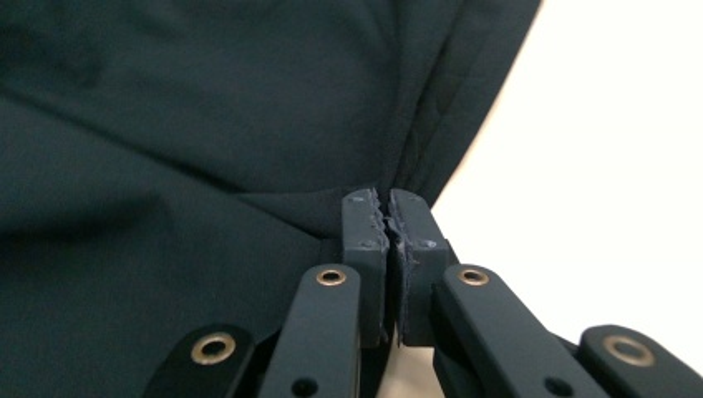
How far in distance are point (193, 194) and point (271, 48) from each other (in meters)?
0.081

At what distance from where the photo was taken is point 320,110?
14.4cm

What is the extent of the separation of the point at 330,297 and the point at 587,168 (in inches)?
4.04

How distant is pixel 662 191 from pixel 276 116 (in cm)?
13.5

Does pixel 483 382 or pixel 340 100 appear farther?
pixel 340 100

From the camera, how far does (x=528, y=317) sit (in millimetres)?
59

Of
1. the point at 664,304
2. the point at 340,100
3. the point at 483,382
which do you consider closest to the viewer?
the point at 483,382

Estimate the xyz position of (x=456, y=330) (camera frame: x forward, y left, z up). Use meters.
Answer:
(0.061, -0.018, -0.022)

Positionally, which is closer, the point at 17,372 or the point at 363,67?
the point at 17,372

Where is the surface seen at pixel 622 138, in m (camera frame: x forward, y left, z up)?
(0.122, -0.092, 0.020)

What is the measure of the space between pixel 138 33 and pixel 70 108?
4.9 centimetres

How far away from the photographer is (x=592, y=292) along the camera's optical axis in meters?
0.101

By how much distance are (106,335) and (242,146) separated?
0.075 metres

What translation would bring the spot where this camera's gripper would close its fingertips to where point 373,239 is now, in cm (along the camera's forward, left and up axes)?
(-3.4, 0.4, -0.2)

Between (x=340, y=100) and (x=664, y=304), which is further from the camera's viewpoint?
(x=340, y=100)

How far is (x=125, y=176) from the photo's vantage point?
0.453ft

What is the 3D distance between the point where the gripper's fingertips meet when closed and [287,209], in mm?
30

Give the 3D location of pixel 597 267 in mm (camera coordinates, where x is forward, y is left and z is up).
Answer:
(104, -72, -20)

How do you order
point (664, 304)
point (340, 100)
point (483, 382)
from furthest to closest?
1. point (340, 100)
2. point (664, 304)
3. point (483, 382)

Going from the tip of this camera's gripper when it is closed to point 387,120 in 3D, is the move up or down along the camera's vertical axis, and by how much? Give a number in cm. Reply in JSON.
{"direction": "up", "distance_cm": 3.6}

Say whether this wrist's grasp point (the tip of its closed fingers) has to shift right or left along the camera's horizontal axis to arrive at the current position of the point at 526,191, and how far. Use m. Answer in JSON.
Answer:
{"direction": "right", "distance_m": 0.049}

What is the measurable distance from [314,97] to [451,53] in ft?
0.185

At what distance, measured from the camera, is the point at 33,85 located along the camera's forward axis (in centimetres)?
17.2

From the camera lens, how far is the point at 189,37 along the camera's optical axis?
179mm

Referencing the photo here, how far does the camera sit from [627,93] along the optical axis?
5.08 inches

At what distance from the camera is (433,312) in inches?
2.84

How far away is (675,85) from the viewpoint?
0.127 metres
